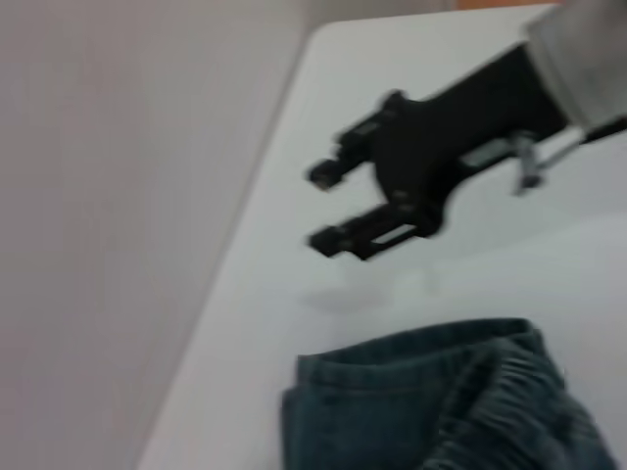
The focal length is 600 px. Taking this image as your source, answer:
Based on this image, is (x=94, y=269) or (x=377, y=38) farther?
(x=377, y=38)

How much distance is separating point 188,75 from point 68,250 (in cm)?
16.5

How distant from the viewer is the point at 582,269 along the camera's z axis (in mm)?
413

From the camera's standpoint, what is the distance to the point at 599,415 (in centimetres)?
35.8

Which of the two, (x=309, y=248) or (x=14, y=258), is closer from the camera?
(x=14, y=258)

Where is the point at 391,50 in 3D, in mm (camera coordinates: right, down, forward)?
(84, -188, 600)

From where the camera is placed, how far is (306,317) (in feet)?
1.48

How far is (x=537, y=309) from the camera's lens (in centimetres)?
40.6

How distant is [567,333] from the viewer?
39.1 centimetres

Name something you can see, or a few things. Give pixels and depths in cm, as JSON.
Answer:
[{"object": "stitched hem", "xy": [411, 344], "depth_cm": 40.7}]

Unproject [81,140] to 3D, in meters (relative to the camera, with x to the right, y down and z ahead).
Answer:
(-0.131, -0.057, 0.351)

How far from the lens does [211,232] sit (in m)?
0.48

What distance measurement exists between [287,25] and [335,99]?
0.08 meters

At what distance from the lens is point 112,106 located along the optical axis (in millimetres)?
371

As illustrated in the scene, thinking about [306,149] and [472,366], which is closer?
[472,366]

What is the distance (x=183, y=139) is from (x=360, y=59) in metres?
0.24

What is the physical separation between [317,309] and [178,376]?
116 millimetres

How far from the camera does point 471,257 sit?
0.44 meters
